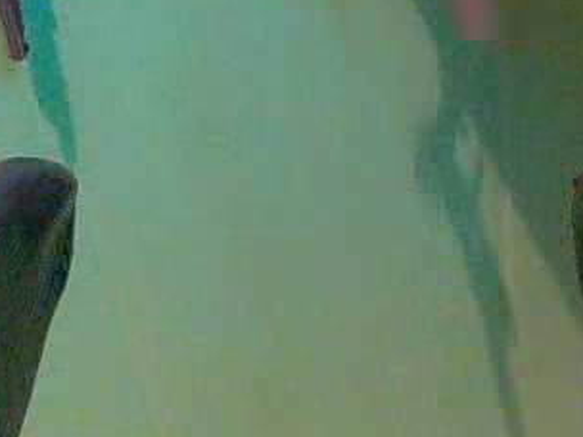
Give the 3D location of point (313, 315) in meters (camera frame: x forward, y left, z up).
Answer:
(0.244, -0.007, -0.029)

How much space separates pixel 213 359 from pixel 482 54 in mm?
119

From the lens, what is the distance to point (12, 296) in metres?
0.080

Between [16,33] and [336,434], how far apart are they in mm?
172

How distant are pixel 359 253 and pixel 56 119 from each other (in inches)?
3.93

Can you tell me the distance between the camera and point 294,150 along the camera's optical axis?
215 mm

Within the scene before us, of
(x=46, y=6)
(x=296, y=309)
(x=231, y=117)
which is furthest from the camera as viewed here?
(x=296, y=309)

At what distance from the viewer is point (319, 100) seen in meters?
0.211

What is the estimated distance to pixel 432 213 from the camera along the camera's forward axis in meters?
0.243

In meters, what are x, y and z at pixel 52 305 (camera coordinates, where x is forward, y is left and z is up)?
(0.097, 0.030, -0.011)

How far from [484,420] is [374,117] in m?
0.137

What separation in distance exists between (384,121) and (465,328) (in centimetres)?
8.8

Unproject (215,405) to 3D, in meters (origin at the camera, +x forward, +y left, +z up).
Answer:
(0.246, 0.023, -0.057)

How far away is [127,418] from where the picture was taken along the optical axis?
0.775 feet

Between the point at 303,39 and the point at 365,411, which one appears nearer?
the point at 303,39

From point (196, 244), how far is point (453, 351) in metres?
0.106

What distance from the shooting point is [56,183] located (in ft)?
0.304

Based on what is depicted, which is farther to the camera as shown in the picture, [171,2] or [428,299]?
[428,299]

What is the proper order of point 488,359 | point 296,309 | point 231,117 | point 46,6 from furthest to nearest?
point 488,359
point 296,309
point 231,117
point 46,6

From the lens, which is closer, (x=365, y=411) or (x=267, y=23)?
(x=267, y=23)

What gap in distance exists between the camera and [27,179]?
0.288 feet

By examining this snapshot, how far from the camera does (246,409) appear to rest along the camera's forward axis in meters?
0.251

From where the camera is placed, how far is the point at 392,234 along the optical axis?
24.1 cm
